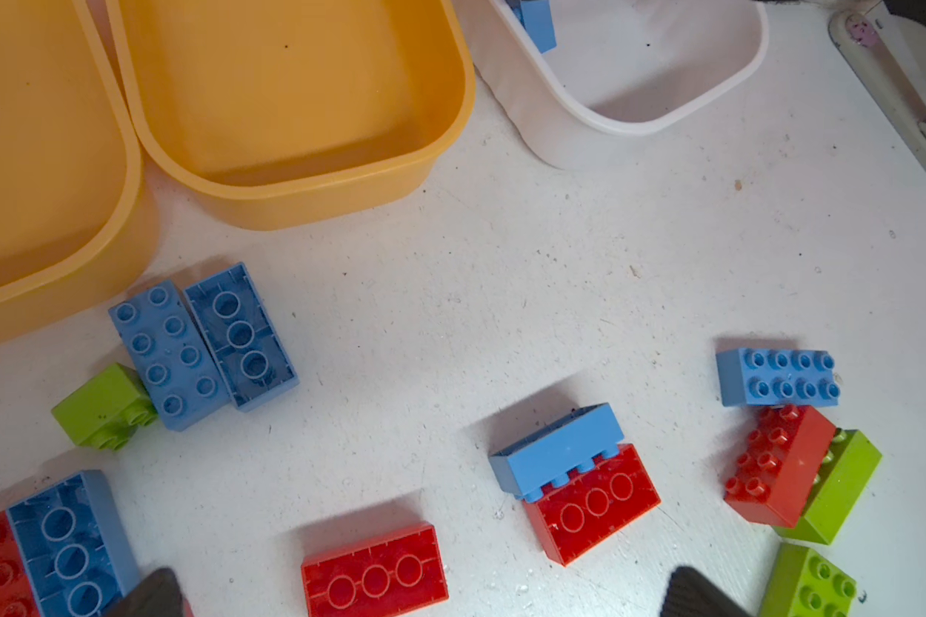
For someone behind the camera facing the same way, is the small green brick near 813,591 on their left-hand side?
no
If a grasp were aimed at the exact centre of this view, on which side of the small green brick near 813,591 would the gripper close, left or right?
left
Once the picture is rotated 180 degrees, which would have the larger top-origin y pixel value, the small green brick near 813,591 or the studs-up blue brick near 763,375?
the studs-up blue brick
